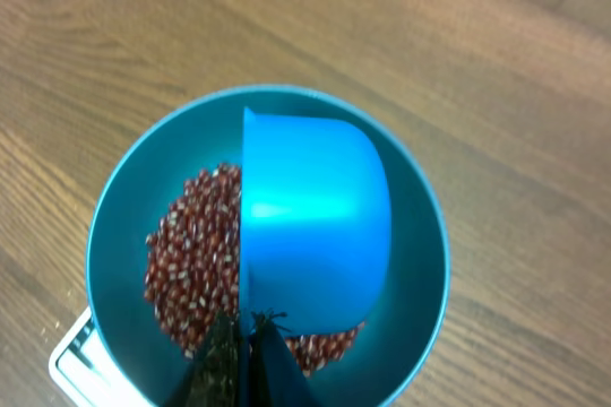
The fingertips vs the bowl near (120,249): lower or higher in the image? lower
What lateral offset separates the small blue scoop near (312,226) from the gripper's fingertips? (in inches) right by 0.7 inches
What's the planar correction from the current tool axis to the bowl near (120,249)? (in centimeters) left by 7.1 centimeters, then down by 3.3 centimeters
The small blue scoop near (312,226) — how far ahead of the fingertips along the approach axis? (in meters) 0.021 meters
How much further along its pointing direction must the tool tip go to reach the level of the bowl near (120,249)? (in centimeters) 9.4 centimeters
